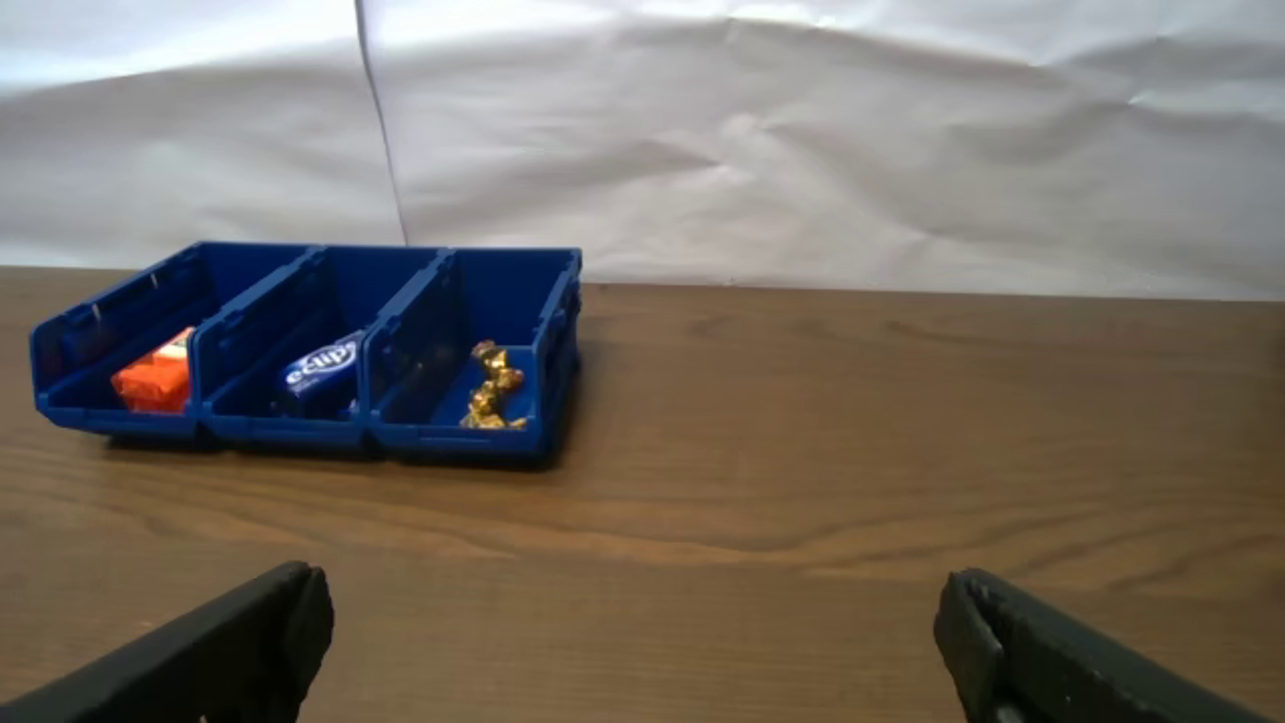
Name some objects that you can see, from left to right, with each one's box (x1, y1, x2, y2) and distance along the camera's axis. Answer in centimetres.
1. blue plastic bin: [30, 243, 305, 438]; 39.0 cm
2. orange candy package: [112, 327, 195, 414]; 39.3 cm
3. blue plastic bin: [193, 247, 440, 448]; 48.4 cm
4. blue candy package: [275, 329, 365, 418]; 38.7 cm
5. blue plastic bin: [365, 249, 580, 456]; 41.8 cm
6. gold wrapped candy: [460, 339, 526, 430]; 42.4 cm

